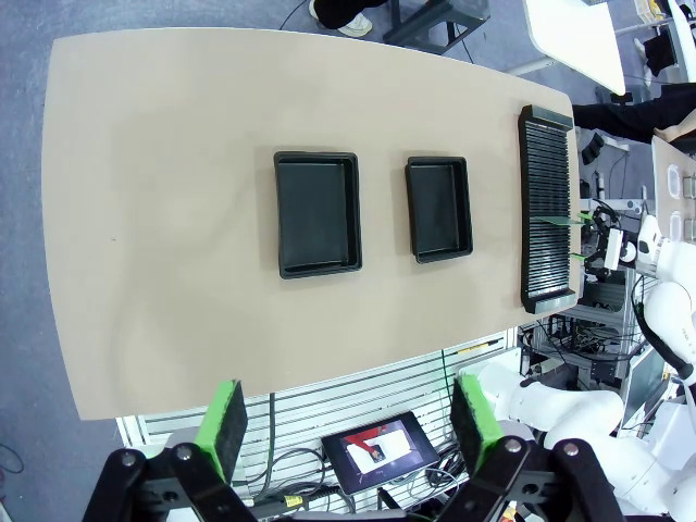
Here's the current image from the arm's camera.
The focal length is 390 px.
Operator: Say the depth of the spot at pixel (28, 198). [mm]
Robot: It's roughly 1048 millimetres from the lens.
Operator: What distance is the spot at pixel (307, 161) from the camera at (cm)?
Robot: About 59.6 centimetres.
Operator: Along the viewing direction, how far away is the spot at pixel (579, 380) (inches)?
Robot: Roughly 104.7 inches from the viewpoint.
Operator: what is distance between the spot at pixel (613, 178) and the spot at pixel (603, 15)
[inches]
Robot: About 78.7 inches apart.
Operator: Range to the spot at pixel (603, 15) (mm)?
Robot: About 1014 millimetres from the camera.
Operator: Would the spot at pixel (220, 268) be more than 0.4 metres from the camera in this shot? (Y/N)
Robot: Y
